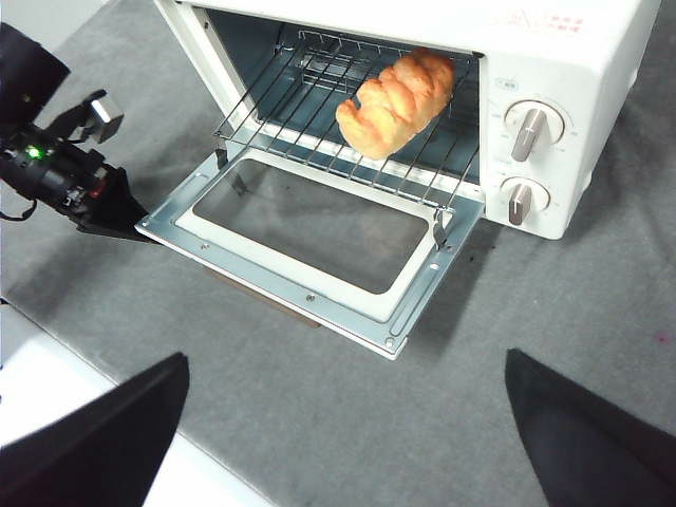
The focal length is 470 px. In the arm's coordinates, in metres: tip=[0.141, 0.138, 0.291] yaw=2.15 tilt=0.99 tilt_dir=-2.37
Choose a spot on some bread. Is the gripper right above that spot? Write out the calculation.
Bread: pixel (399, 100)
Where the gripper would land: (454, 501)
Error right in the picture ≈ 0.004 m
Error up in the picture ≈ 0.262 m
Picture right, in the arm's axes = (cos(yaw), sin(yaw)) = (cos(2.15), sin(2.15)) = (-0.547, 0.837)
Picture up, in the arm's axes = (-sin(yaw), cos(yaw)) = (-0.837, -0.547)
Move = error right × picture right + error up × picture up = 0.004 × (-0.547, 0.837) + 0.262 × (-0.837, -0.547) = (-0.221, -0.140) m
Target = tip + move = (0.141, 0.138) + (-0.221, -0.140) = (-0.080, -0.002) m
Length of the move = √((-0.221)² + (-0.140)²) = 0.262 m
Lined up (within 0.02 m)? 0.262 ≥ 0.02, so no
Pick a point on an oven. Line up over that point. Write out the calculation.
Oven: pixel (349, 238)
Where the gripper would land: (454, 501)
Error right in the picture ≈ -0.074 m
Error up in the picture ≈ 0.235 m
Picture right, in the arm's axes = (cos(yaw), sin(yaw)) = (cos(2.15), sin(2.15)) = (-0.547, 0.837)
Picture up, in the arm's axes = (-sin(yaw), cos(yaw)) = (-0.837, -0.547)
Move = error right × picture right + error up × picture up = -0.074 × (-0.547, 0.837) + 0.235 × (-0.837, -0.547) = (-0.156, -0.190) m
Target = tip + move = (0.141, 0.138) + (-0.156, -0.190) = (-0.015, -0.052) m
Length of the move = √((-0.156)² + (-0.190)²) = 0.246 m
Already lined up (within 0.02 m)? 0.246 ≥ 0.02, so no
